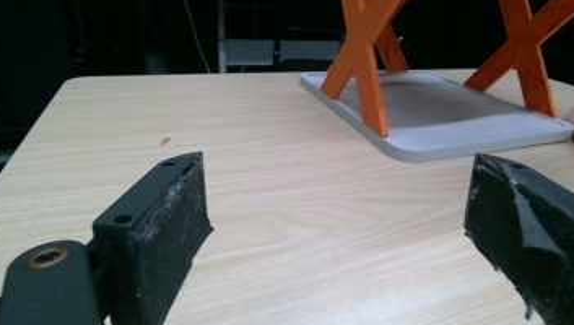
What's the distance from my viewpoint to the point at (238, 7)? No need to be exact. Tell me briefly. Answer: In this image, the depth of the point at (238, 7) is roughly 82 inches.
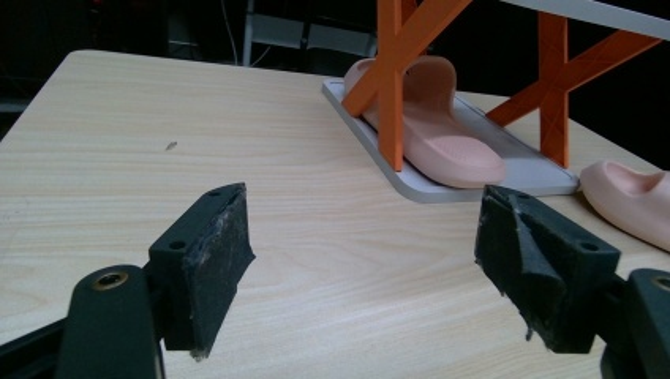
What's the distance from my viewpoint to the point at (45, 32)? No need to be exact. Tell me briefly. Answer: In this image, the depth of the point at (45, 32) is roughly 51 inches.
